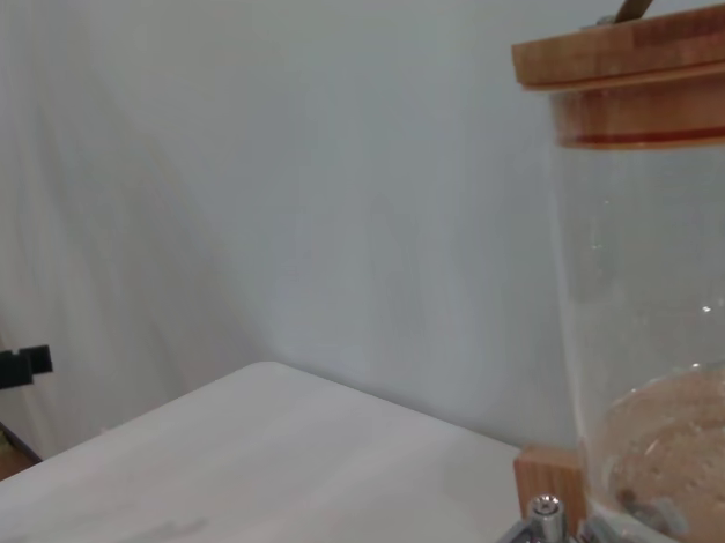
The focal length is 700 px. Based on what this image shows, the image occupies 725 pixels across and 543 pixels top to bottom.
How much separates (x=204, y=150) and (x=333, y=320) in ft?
0.819

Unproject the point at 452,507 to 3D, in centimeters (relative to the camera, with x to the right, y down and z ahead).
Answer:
(6.8, 17.8, 52.9)

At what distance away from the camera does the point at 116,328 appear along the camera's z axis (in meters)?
1.193

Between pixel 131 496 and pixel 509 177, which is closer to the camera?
pixel 509 177

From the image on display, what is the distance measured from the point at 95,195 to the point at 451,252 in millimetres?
689

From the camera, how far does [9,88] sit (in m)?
1.165

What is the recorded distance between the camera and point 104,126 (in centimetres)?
95.7

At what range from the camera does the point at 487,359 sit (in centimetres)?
58.4

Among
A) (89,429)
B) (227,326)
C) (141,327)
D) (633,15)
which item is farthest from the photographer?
(89,429)

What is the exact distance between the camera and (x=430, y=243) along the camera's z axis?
1.919 feet

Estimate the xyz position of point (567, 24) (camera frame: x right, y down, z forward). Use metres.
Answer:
(0.125, -0.151, 0.431)

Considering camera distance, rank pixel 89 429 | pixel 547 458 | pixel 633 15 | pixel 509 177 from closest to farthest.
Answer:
pixel 633 15
pixel 547 458
pixel 509 177
pixel 89 429

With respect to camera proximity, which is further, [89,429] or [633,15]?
[89,429]

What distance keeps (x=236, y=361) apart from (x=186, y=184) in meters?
0.237

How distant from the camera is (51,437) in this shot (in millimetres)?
1782

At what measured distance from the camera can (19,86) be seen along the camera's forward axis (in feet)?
3.714

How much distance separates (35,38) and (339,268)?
652 millimetres

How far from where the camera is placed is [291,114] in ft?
2.168

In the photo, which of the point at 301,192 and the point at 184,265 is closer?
the point at 301,192

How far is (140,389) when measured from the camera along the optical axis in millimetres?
1208

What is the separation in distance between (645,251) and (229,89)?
0.466m

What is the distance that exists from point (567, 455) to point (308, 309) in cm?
47.3

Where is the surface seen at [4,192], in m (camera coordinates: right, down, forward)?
(-0.692, -0.153, 1.374)
